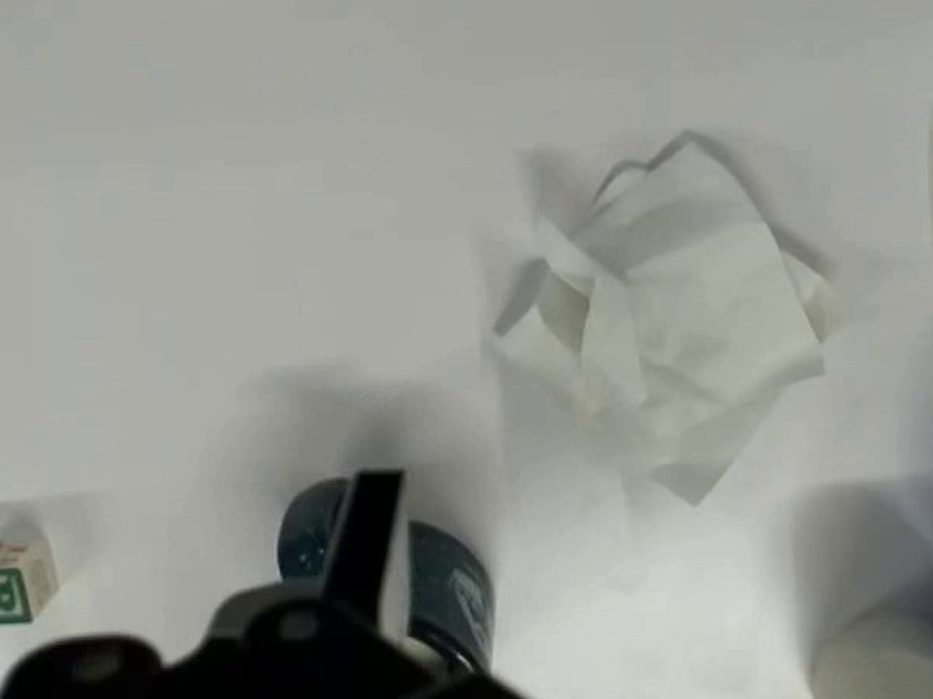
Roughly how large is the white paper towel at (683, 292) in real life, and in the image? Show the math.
Actual span ~ 12.2 cm
Edge pixels: (572, 411), (758, 214)
Apparent span = sqrt((758 - 572)**2 + (411 - 214)**2) = 271 px
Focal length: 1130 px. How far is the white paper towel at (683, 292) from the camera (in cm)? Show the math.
Depth = focal length * actual span / apparent span = 1130 * 12.2 / 271 = 50.9 cm
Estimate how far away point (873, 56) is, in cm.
47.4
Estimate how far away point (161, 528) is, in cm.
56.5
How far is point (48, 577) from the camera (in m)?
0.57
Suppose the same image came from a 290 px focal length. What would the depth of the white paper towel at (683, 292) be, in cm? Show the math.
Depth = focal length * actual span / apparent span = 290 * 12.2 / 271 = 13.1 cm
